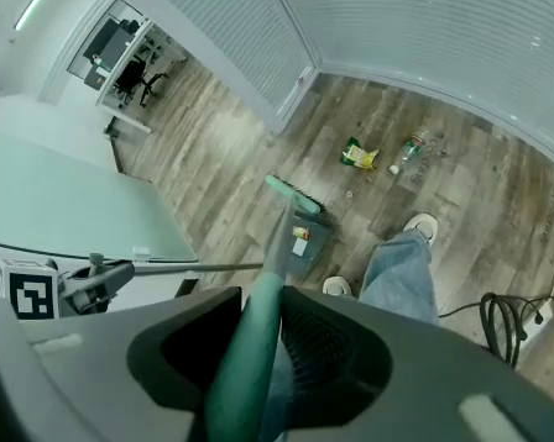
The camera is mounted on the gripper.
How far is the surface at (265, 131) from the surface at (348, 42)? Give it in millimeters. Roughly is fine. Digits only.
Answer: 624
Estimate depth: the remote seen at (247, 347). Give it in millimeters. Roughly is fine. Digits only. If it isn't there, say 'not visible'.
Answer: not visible
From this vantage point, how far off is the green broom handle seen at (260, 303)? Give it in millimeters. Roughly is fine. Digits only. If it isn't there, say 'not visible'.
Answer: 98
More than 1200 millimeters between the camera and the surface at (144, 114)?
Answer: yes
